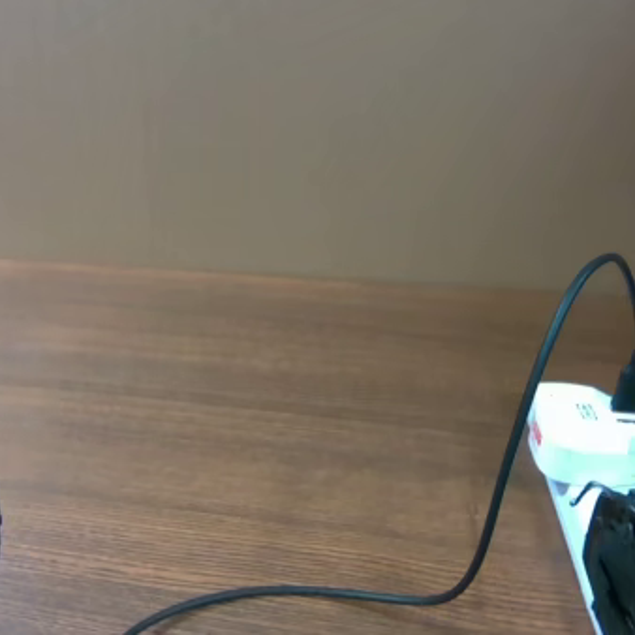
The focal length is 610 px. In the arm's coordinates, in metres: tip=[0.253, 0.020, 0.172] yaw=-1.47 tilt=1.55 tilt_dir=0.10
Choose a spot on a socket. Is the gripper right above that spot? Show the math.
Socket: at (602, 436)
Going straight down, the gripper lands: below the picture
Offset right in the picture ~ 0.167 m
Offset up in the picture ~ 0.190 m
Picture right, in the arm's axes = (cos(yaw), sin(yaw)) = (cos(-1.47), sin(-1.47)) = (0.101, -0.995)
Picture up, in the arm's axes = (-sin(yaw), cos(yaw)) = (0.995, 0.101)
Move = offset right * picture right + offset up * picture up = 0.167 * (0.101, -0.995) + 0.190 * (0.995, 0.101) = (0.206, -0.147) m
Target = tip + move = (0.253, 0.020) + (0.206, -0.147) = (0.459, -0.127) m
Distance to move = sqrt(0.206**2 + (-0.147)**2) = 0.253 m
Lined up (within 0.02 m)? 0.253 >= 0.02, so no
